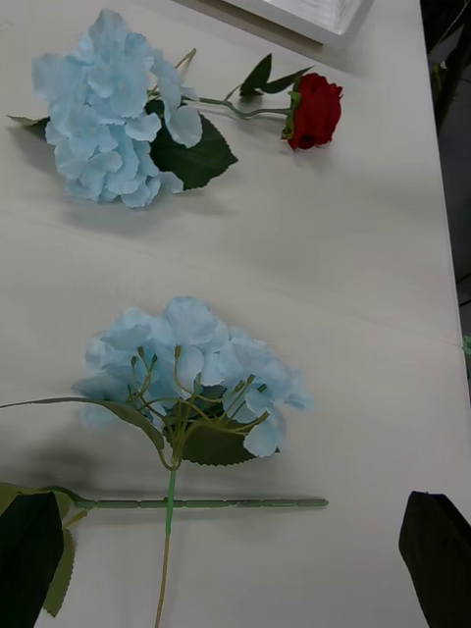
Input: Please check if the rose located at (314, 112)'s width goes beyond 0.032 m. Format: JSON
Output: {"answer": true}
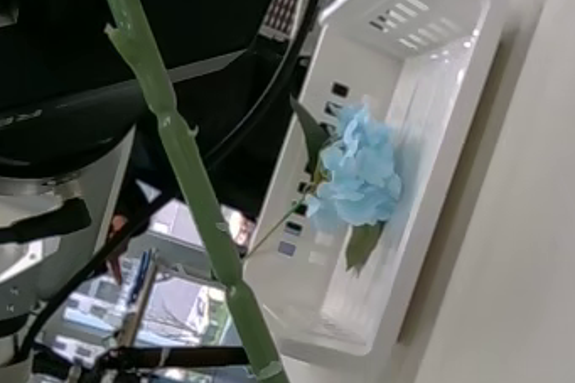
Input: Please check if the blue hydrangea located at (361, 178)'s width goes beyond 0.2 m. Format: JSON
Output: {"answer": false}
